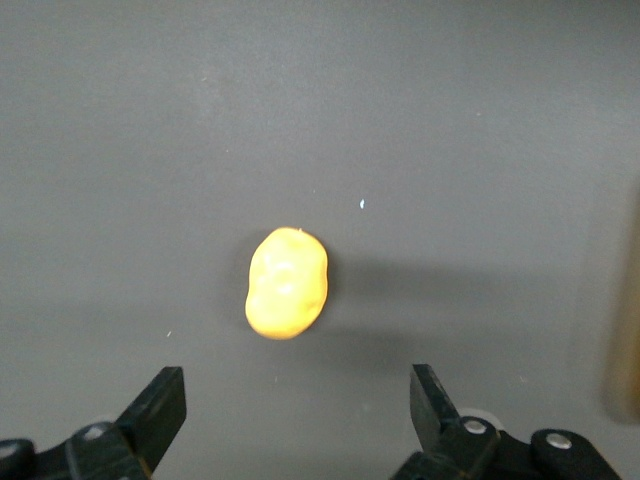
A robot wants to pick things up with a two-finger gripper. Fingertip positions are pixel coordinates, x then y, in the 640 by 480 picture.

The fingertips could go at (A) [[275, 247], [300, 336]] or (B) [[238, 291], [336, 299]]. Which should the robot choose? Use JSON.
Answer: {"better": "B", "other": "finger_hits_object"}

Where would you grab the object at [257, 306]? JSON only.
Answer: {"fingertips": [[239, 275], [339, 286]]}

